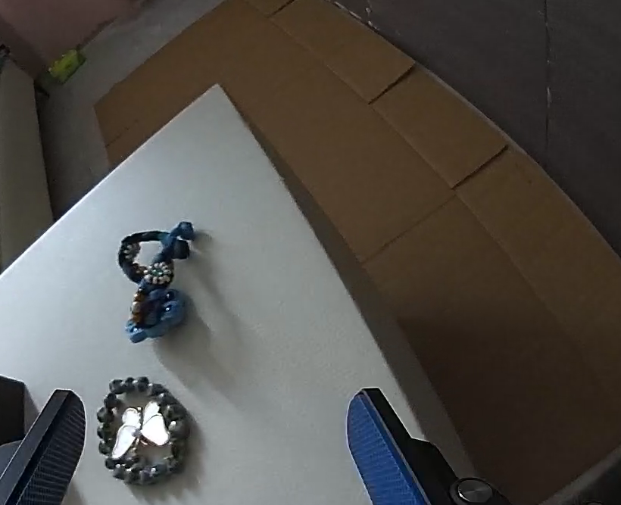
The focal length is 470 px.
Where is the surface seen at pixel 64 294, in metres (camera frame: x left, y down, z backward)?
(0.175, 0.029, -0.302)

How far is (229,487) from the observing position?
20.0cm

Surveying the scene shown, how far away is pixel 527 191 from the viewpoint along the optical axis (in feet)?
2.163

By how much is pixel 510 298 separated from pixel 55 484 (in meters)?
0.628

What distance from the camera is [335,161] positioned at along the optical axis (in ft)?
2.687

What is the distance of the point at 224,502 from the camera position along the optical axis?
198 mm

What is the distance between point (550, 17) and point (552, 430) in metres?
0.481

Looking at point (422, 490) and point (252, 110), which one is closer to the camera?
point (422, 490)

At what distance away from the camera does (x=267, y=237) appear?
249mm

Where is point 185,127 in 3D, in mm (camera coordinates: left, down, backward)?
(85, -89, -314)

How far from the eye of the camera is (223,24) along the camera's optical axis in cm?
115.0

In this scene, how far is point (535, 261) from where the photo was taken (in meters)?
0.615

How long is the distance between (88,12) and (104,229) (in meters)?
1.430

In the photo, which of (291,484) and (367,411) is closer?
(367,411)

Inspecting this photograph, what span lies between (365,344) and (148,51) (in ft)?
4.348

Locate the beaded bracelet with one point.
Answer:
(148,438)

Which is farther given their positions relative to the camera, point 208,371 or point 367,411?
point 208,371

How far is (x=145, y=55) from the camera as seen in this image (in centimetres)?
125.3
